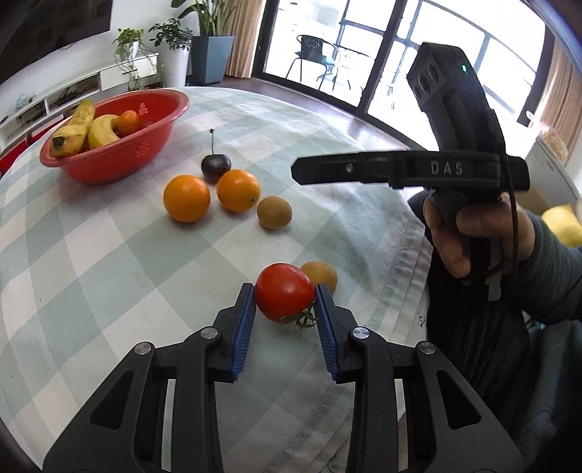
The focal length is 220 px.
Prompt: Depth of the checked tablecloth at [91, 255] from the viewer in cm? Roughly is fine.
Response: 14

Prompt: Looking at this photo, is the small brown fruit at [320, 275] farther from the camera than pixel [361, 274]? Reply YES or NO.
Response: NO

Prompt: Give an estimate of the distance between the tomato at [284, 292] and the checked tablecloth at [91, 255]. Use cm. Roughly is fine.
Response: 16

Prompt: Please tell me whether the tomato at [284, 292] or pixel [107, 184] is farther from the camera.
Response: pixel [107, 184]

